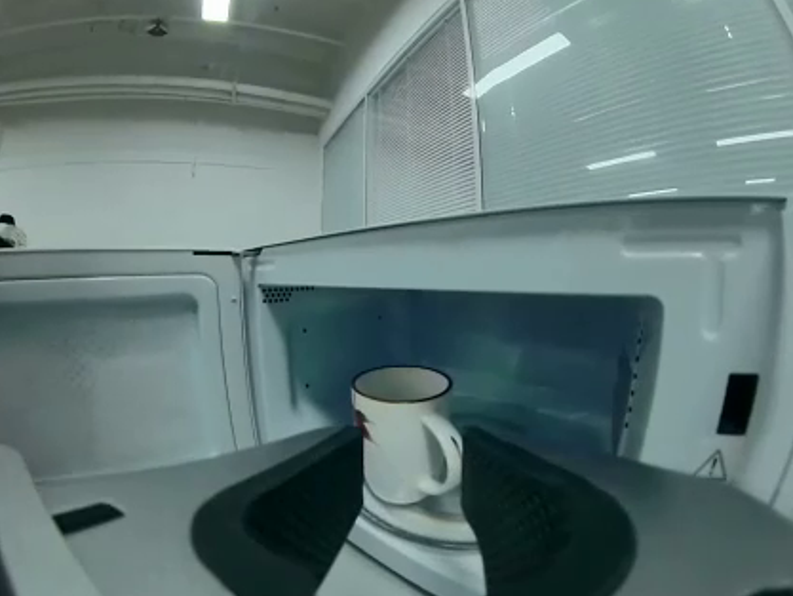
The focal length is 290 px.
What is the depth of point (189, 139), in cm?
230.1
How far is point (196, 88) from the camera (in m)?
1.95
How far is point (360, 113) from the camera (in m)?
2.04
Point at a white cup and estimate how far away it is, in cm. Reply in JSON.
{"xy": [396, 442], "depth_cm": 18.0}
